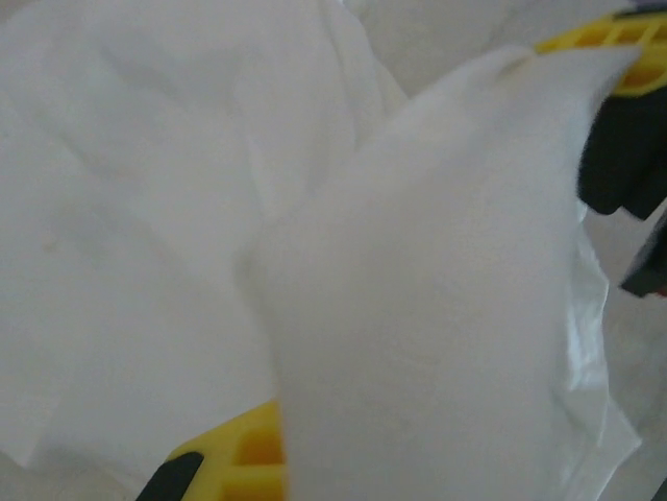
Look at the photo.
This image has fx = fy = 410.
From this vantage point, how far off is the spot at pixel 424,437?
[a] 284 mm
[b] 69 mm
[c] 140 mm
[b] 69 mm
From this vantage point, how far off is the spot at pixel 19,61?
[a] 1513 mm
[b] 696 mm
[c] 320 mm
[c] 320 mm
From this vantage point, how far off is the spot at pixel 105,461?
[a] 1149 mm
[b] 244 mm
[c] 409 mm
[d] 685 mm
[b] 244 mm
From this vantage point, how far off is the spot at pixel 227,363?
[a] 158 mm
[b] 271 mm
[b] 271 mm
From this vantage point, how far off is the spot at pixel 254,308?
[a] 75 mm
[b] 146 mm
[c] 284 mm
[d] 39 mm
[c] 284 mm
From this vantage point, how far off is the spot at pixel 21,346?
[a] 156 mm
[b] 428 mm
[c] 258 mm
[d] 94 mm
[c] 258 mm
